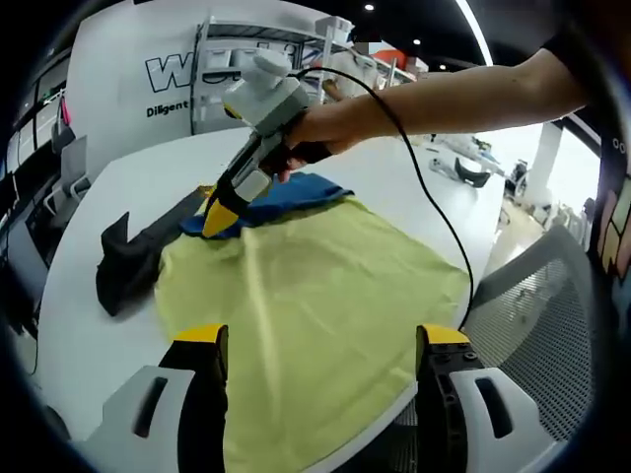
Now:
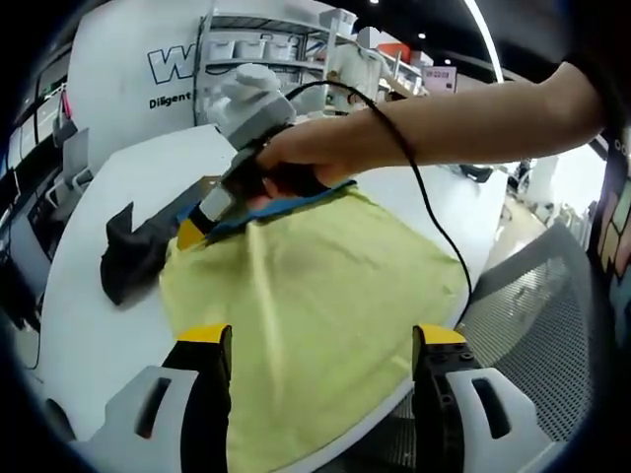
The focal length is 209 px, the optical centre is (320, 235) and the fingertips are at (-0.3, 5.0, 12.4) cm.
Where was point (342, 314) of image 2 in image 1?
[339, 325]
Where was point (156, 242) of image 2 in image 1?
[151, 253]
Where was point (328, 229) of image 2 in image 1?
[325, 237]
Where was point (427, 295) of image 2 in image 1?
[426, 303]
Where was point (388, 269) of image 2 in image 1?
[387, 278]
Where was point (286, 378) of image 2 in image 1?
[283, 389]
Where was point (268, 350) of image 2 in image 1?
[264, 360]
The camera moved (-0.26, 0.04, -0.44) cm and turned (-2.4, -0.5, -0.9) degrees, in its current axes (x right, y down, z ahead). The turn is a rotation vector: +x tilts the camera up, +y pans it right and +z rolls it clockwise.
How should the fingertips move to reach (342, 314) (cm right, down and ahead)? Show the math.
Same point in image 1: (339, 325)
Lens distortion: small
With the camera's turn undone = (339, 325) rotated by (2.4, 0.5, 0.9) degrees = (339, 315)
Disparity in x = 339 − 342 = -3 px, too small to triangulate
Estimated depth ≈ 19.0 cm
Right of the camera ≈ 2.1 cm
Down from the camera ≈ 7.6 cm
Offset = (right, down, depth) − fingertips = (2.1, 7.6, 19.0) − (-0.3, 5.0, 12.4) = (2.4, 2.6, 6.6) cm
Is that point where the fingertips would close? no
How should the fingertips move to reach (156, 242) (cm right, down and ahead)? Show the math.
Same point in image 1: (151, 253)
Lens distortion: too large to triangulate
Estimated depth ≈ 19.4 cm
Right of the camera ≈ -19.8 cm
Down from the camera ≈ 0.9 cm
Offset = (right, down, depth) − fingertips = (-19.8, 0.9, 19.4) − (-0.3, 5.0, 12.4) = (-19.5, -4.1, 7.0) cm
Is that point where the fingertips would close? no
